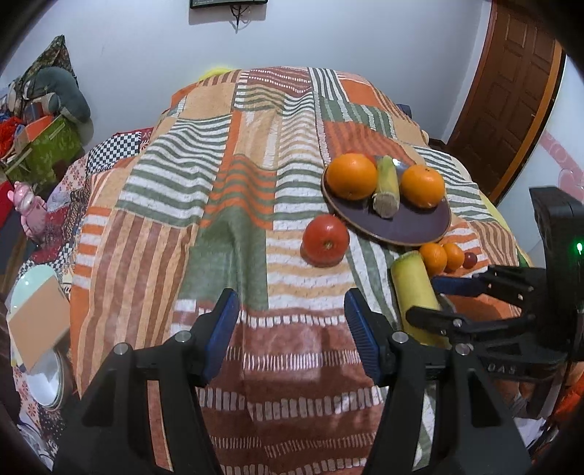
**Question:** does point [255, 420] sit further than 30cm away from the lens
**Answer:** no

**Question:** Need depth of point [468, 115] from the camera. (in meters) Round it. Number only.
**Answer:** 1.38

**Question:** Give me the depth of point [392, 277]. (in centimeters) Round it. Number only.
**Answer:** 20

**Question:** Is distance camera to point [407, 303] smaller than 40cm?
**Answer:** yes

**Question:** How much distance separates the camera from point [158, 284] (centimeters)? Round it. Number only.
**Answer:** 19

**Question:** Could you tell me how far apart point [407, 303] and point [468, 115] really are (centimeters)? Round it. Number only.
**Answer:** 228

